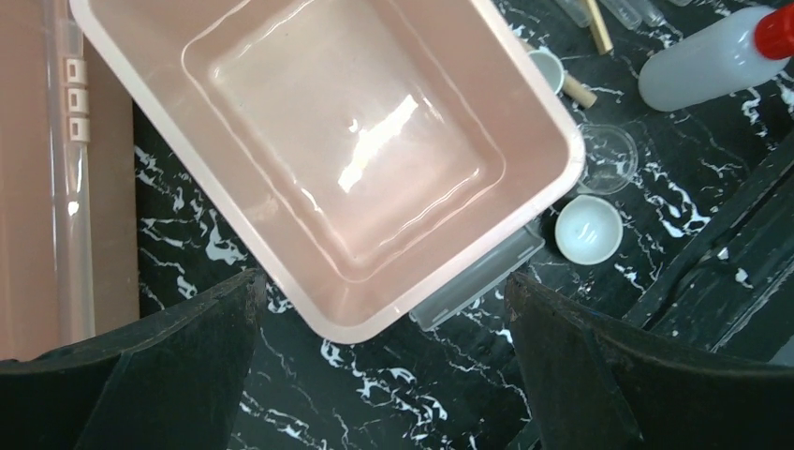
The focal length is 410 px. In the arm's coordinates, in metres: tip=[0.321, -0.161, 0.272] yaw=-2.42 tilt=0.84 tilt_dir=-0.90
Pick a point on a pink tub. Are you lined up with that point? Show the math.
Pink tub: pixel (374, 151)
Where the gripper would land if lowered vertically: (373, 237)
Gap right in the image ≈ 0.002 m
Gap up in the image ≈ 0.084 m
Image right, in the arm's axes = (cos(yaw), sin(yaw)) = (cos(-2.42), sin(-2.42)) = (-0.751, -0.661)
Image up, in the arm's axes = (-sin(yaw), cos(yaw)) = (0.661, -0.751)
Move = gap right × image right + gap up × image up = 0.002 × (-0.751, -0.661) + 0.084 × (0.661, -0.751) = (0.054, -0.064) m
Target = tip + move = (0.321, -0.161) + (0.054, -0.064) = (0.375, -0.225) m
Length of the move = √(0.054² + (-0.064)²) = 0.084 m
Lined up (within 0.02 m)? 0.084 ≥ 0.02, so no
